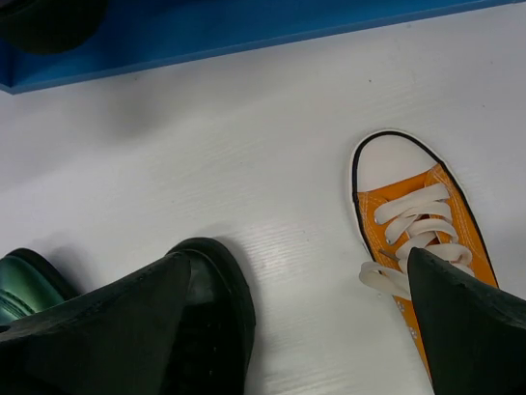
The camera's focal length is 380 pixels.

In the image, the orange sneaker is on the right.
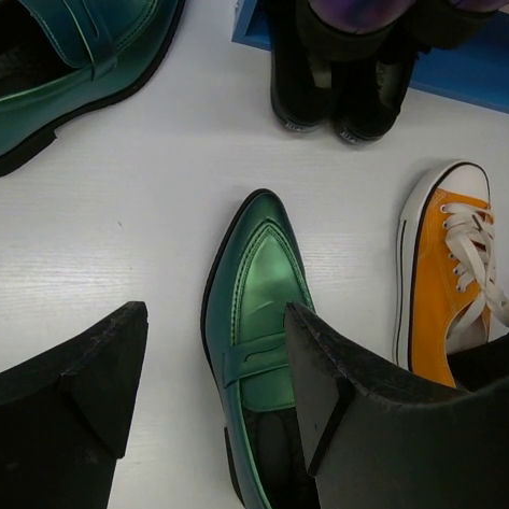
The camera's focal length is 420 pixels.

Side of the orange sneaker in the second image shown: right.
